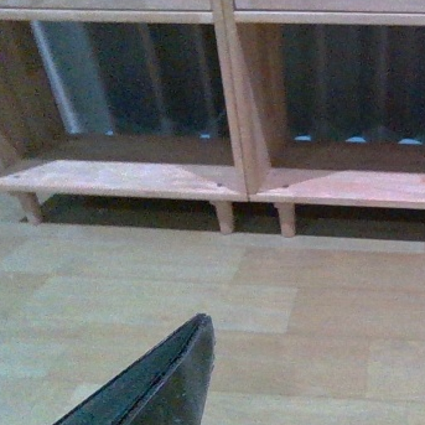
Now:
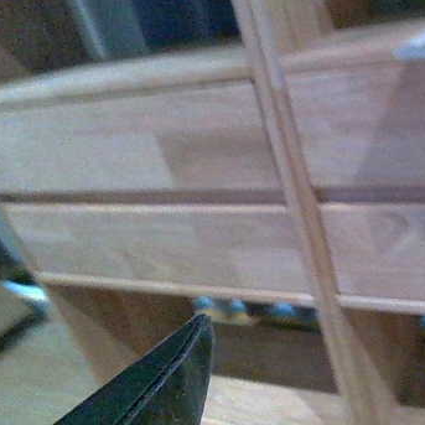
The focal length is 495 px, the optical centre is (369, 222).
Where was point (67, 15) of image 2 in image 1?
out of view
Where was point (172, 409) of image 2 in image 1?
on the gripper
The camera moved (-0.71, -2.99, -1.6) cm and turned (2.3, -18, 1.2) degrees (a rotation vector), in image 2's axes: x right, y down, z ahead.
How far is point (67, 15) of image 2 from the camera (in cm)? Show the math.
In image 1: out of view, so can't triangulate
Depth by eye ~ 89.8 cm
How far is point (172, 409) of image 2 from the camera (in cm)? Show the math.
In image 1: it moves with the camera, so can't triangulate
Depth by eye ~ 8.3 cm
